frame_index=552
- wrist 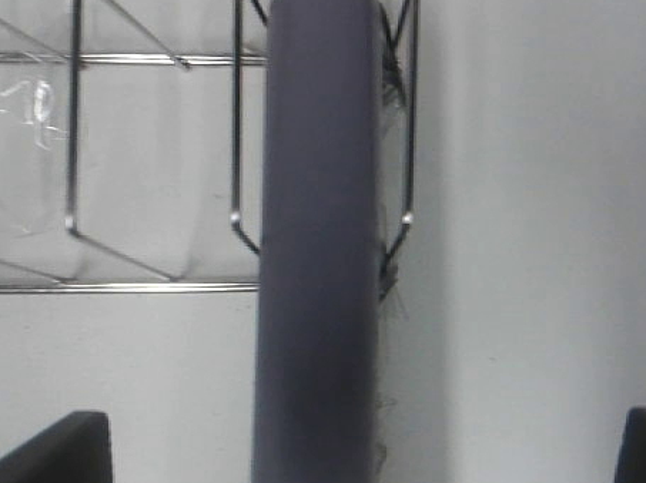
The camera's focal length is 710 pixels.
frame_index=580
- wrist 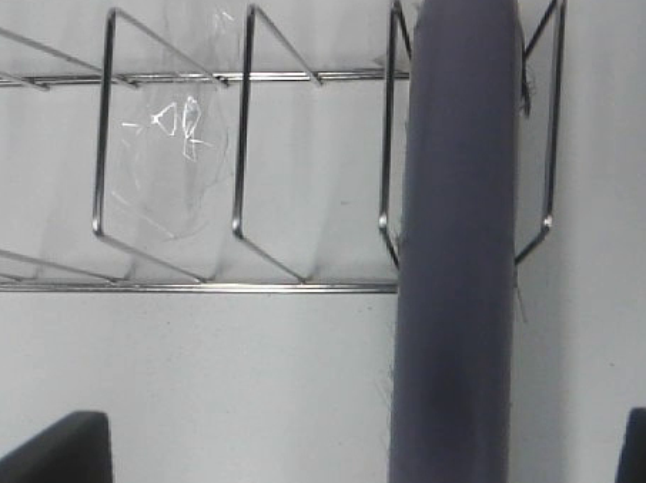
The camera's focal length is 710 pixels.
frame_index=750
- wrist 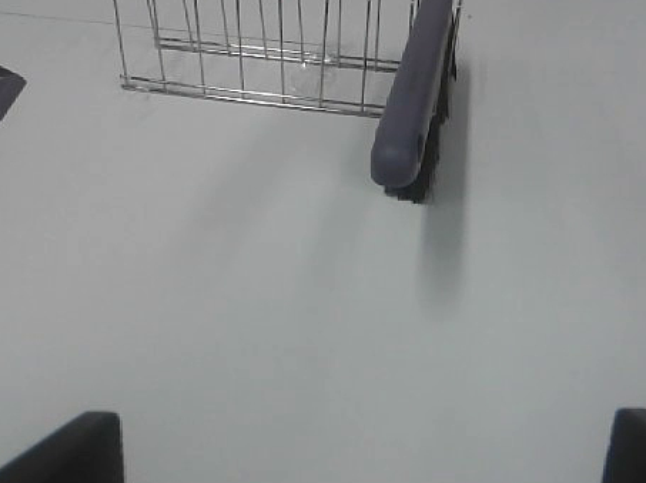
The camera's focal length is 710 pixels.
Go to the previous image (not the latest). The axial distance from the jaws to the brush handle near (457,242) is 2 inches.
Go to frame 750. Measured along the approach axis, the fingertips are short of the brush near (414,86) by 14 inches.
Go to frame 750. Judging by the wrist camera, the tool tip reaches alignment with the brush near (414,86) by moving up.
